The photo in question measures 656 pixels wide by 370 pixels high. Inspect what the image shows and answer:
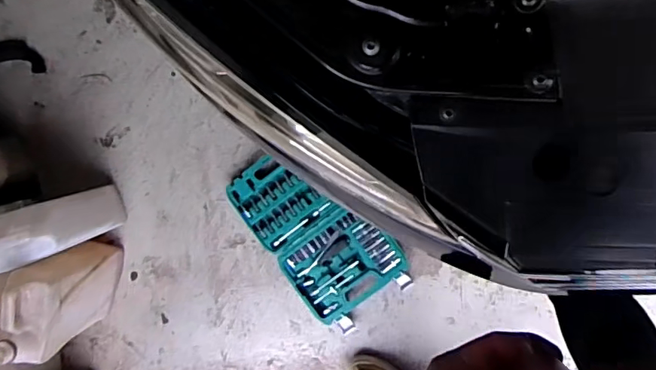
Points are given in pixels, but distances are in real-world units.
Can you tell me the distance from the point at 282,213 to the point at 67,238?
43.0 centimetres

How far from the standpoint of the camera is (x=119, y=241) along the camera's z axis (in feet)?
4.309

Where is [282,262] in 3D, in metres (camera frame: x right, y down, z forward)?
(-0.100, 0.171, 1.214)

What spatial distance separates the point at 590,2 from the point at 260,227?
0.949 metres

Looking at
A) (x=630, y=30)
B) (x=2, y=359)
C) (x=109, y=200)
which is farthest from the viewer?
(x=109, y=200)

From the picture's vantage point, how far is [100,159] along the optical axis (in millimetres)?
1283

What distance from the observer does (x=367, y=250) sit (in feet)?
3.872

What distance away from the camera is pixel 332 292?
121.3cm

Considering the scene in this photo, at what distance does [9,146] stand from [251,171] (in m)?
0.532

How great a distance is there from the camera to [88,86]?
1277 mm

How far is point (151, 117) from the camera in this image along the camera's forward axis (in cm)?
125.3

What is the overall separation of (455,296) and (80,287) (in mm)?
802

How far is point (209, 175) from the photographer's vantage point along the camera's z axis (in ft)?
4.109

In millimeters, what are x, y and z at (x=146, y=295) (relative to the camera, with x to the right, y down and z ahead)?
(-428, 258, 1313)

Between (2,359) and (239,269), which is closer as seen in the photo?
(2,359)

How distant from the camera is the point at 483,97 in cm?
40.2

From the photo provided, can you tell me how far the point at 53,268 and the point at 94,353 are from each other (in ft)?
1.068

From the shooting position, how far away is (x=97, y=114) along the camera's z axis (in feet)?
4.196

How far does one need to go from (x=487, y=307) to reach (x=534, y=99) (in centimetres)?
87.2

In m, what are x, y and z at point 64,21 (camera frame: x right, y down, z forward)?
(-0.617, -0.388, 1.244)

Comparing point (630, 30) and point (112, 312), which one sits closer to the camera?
point (630, 30)

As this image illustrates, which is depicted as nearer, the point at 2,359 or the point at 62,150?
the point at 2,359

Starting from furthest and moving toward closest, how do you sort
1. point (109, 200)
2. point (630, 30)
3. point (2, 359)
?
point (109, 200) → point (2, 359) → point (630, 30)
